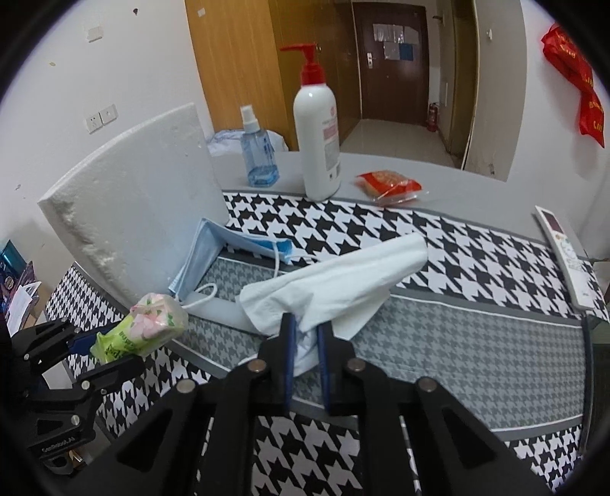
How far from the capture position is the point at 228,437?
1.84 inches

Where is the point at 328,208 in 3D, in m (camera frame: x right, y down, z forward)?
(0.028, -0.064, 0.284)

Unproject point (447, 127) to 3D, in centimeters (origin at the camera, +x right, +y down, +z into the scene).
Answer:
(168.1, -156.3, 206.0)

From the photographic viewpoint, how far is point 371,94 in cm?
276.3

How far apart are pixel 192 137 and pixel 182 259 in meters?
0.129

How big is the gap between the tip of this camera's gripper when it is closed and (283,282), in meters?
0.027

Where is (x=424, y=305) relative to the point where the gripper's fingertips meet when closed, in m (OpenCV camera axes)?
(0.100, 0.002, 0.048)

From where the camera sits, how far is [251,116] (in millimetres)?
274

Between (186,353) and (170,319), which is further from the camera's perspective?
(186,353)

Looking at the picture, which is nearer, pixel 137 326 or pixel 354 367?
pixel 354 367

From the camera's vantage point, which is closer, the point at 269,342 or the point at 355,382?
the point at 355,382

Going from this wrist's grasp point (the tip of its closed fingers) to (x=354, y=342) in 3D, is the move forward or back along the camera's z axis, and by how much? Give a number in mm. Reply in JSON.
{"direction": "forward", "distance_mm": 37}

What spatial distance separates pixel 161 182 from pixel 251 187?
0.185 m

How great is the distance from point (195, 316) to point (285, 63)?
1410 mm

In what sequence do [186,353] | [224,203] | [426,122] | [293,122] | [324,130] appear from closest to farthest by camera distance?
[186,353] → [324,130] → [224,203] → [293,122] → [426,122]

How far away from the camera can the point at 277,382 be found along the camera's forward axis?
7.3cm

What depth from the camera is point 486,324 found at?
0.152 meters

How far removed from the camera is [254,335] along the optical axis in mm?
180

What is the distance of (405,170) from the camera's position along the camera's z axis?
1.100 feet

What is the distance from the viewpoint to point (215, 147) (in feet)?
4.115

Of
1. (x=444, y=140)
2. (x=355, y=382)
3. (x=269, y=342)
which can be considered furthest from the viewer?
(x=444, y=140)

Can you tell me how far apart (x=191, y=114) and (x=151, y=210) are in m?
0.107

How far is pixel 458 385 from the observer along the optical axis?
126mm

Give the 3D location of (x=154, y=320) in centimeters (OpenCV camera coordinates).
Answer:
(-9.4, 3.8, 12.1)

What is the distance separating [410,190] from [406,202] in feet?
0.064

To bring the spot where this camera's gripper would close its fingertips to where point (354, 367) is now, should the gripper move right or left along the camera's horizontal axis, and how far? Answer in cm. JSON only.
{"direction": "right", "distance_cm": 1.7}

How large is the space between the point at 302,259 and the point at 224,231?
0.269 ft
